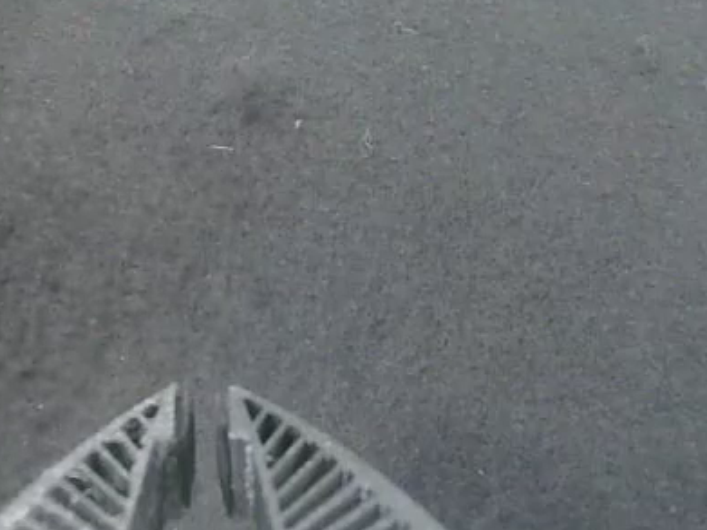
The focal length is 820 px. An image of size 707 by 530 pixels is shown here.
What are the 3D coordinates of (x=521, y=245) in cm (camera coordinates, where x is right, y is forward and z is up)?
(4.6, 23.1, 0.5)

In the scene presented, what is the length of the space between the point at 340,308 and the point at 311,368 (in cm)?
1.9

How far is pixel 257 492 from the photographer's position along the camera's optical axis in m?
0.112

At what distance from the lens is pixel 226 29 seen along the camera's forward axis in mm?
269

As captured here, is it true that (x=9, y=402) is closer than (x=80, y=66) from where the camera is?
Yes

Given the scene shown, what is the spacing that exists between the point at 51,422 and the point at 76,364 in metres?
0.016

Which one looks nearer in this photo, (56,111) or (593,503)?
(593,503)

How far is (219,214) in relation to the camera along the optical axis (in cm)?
23.0

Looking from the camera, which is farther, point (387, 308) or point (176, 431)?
point (387, 308)

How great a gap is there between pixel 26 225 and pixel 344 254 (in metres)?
0.090

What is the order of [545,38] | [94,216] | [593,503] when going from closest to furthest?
[593,503] < [94,216] < [545,38]

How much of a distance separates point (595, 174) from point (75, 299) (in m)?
0.151

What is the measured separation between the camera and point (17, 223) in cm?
22.4

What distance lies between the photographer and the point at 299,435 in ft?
0.394

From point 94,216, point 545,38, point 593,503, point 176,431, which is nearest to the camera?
point 176,431

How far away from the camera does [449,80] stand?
263mm

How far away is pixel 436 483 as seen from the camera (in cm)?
19.3

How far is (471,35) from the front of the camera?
27.4cm

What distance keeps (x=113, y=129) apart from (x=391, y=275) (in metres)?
0.096

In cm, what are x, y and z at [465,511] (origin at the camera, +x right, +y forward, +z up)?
(2.6, 19.0, -5.7)

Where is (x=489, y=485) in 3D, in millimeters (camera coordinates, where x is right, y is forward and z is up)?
(32, 194, -52)

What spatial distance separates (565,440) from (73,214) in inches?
5.66

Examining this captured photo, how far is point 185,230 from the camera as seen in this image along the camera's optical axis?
0.226 metres
